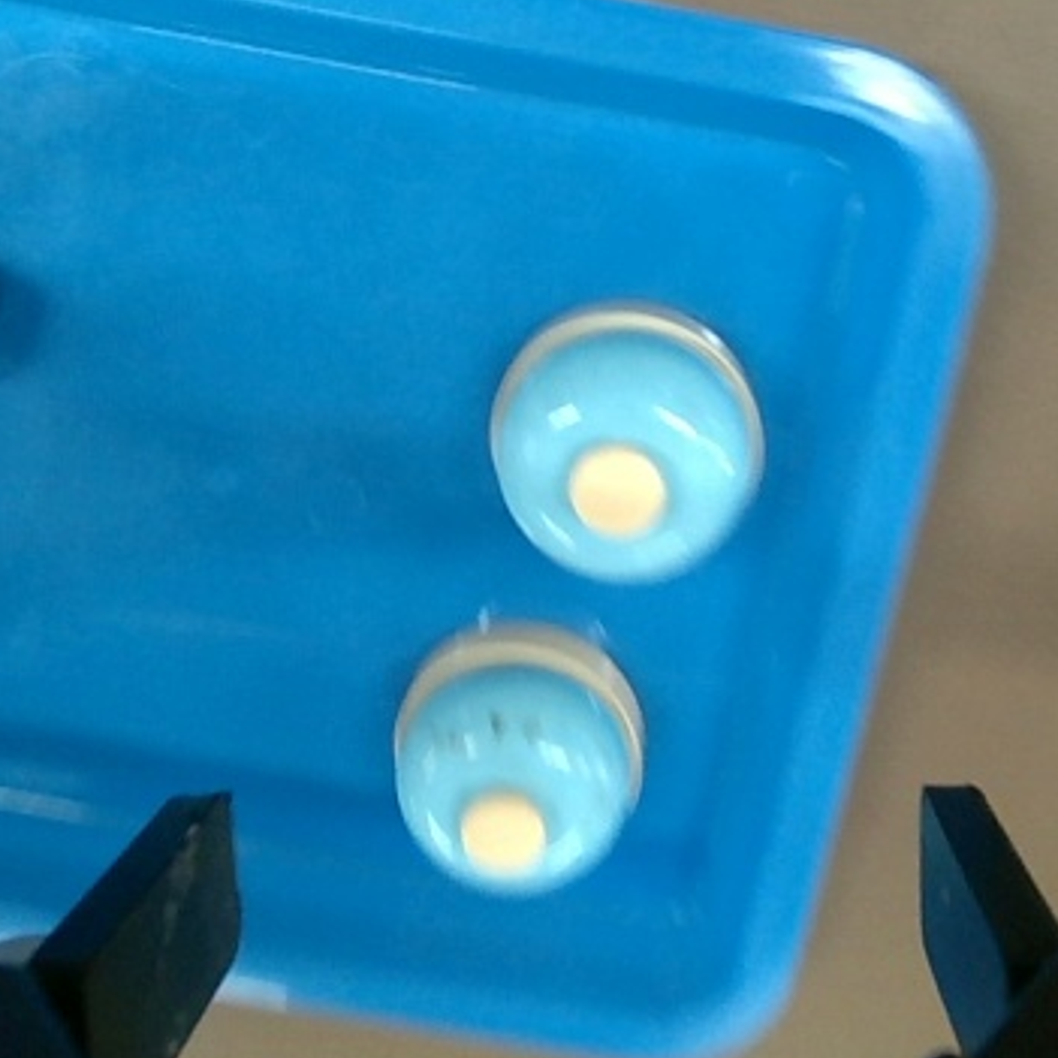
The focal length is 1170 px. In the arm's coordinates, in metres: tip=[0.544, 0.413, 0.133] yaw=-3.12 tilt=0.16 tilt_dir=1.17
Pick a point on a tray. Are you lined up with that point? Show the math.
Tray: pixel (287, 236)
Where the gripper would land: (628, 549)
Offset right in the image ≈ -0.084 m
Offset up in the image ≈ 0.064 m
Image right, in the arm's axes = (cos(yaw), sin(yaw)) = (cos(-3.12), sin(-3.12)) = (-1.000, -0.022)
Image up, in the arm's axes = (-sin(yaw), cos(yaw)) = (0.022, -1.000)
Move = offset right × image right + offset up × image up = -0.084 × (-1.000, -0.022) + 0.064 × (0.022, -1.000) = (0.085, -0.062) m
Goal = tip + move = (0.544, 0.413) + (0.085, -0.062) = (0.629, 0.351) m
Length of the move = √(0.085² + (-0.062)²) = 0.105 m
Lined up (within 0.02 m)? 0.105 ≥ 0.02, so no
